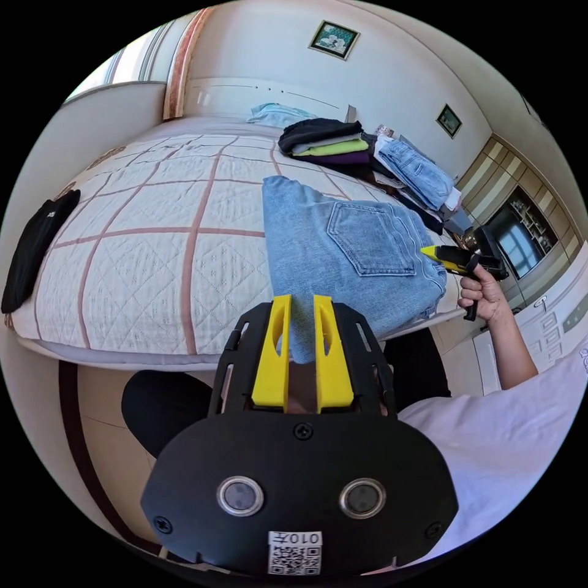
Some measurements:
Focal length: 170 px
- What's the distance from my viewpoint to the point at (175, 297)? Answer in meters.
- The point at (175, 297) sits 0.207 m from the camera.
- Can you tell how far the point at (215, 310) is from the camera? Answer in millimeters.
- The point at (215, 310) appears at a camera distance of 225 mm.
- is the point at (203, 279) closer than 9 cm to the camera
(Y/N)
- N
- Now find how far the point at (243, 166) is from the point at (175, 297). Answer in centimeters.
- Measured point to point, the point at (175, 297) and the point at (243, 166) are 49.4 cm apart.
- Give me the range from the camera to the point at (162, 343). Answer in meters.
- The distance from the camera to the point at (162, 343) is 0.204 m.
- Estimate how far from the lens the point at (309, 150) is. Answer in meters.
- From the viewpoint of this photo, the point at (309, 150) is 0.597 m away.
